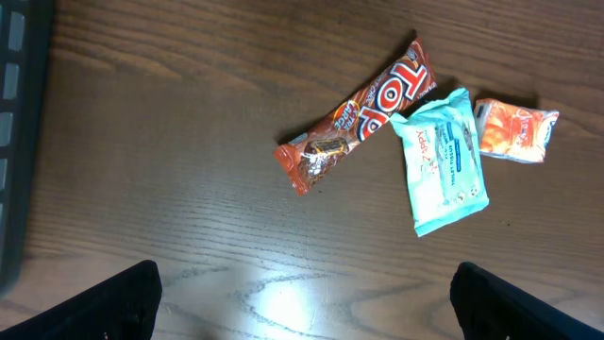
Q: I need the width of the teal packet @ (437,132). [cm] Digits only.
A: 6.9
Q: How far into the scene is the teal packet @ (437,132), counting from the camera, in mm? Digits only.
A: 279
